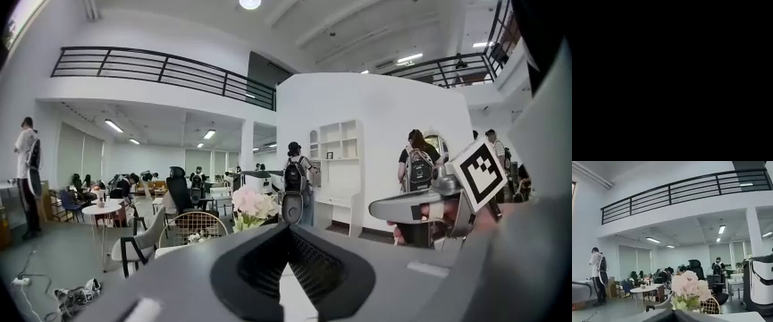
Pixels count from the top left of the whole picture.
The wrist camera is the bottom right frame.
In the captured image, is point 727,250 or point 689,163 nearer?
point 689,163

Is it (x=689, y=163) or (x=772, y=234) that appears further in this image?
(x=772, y=234)

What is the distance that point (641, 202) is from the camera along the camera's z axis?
4.147 meters

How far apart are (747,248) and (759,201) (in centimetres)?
409.1

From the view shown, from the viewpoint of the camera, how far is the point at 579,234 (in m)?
3.795

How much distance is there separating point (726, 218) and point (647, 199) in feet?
9.718

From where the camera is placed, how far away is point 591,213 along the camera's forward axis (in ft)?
14.363

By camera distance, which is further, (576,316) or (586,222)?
(586,222)

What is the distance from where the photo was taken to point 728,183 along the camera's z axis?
329.6 centimetres

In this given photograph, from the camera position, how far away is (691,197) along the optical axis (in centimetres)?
362.2

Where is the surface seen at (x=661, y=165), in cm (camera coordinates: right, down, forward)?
(-43.5, -292.0, 416.3)

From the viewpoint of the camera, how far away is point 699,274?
2169mm

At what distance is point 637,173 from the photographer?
4.492 metres

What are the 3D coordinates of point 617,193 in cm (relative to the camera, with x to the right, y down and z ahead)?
(-238.3, -213.3, 473.8)

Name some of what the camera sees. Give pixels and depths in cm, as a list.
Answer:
- railed mezzanine (681,189): 375.8 cm

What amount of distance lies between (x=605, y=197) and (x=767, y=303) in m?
6.663

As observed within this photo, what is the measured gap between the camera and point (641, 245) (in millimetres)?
6391

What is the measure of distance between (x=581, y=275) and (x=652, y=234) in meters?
3.312
